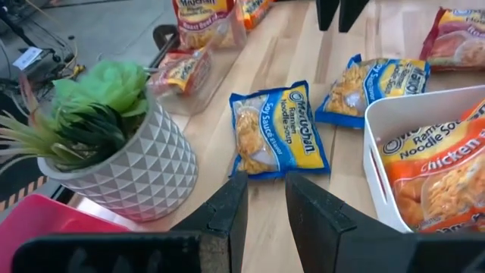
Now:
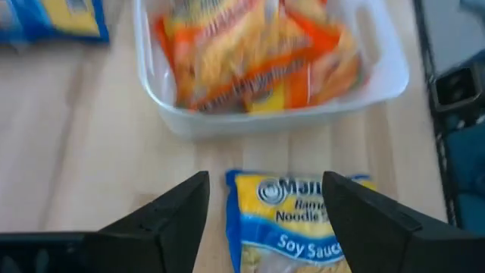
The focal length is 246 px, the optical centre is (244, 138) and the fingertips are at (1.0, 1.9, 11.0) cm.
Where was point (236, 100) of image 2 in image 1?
[472, 226]
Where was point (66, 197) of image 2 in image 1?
out of view
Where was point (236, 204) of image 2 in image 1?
out of view
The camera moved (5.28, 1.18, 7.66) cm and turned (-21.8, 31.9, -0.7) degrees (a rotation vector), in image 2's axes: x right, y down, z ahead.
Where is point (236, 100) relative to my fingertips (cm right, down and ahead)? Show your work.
In image 1: (472, 226)
Lens distortion: small
With the camera's turn undone = (472, 226) rotated by (21.8, -31.9, 0.7) degrees = (286, 119)
Parallax in x = 286 - 236 = 50 px
Pixels from centre = 286 - 244 = 42 px
Depth = (focal length × move right - pixels from centre × move ahead) / parallax = (246 × 5.28 - 42 × 7.66) / 50 = (1298.88 - 321.72) / 50 = 977.16 / 50 = 19.5 cm
Right of the camera = (x - centre x) × depth / focal length = (236 - 244) × 19.5 / 246 = -0.6 cm
Down from the camera = (y - centre y) × depth / focal length = (100 - 138) × 19.5 / 246 = -3.0 cm
Offset = (right, down, depth) - fingertips = (-0.6, -3.0, 19.5) - (1.0, 1.9, 11.0) = (-1.6, -4.9, 8.5) cm
If I closed now, would that point be between the fingertips? no
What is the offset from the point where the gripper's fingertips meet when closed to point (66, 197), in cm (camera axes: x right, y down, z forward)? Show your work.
In image 1: out of view, so can't triangulate
Depth ≈ 17.9 cm
Right of the camera = (x - centre x) × depth / focal length = (66 - 244) × 17.9 / 246 = -13.0 cm
Down from the camera = (y - centre y) × depth / focal length = (197 - 138) × 17.9 / 246 = 4.3 cm
Offset = (right, down, depth) - fingertips = (-13.0, 4.3, 17.9) - (1.0, 1.9, 11.0) = (-14.0, 2.4, 6.9) cm
If I closed now, would that point be between the fingertips? no
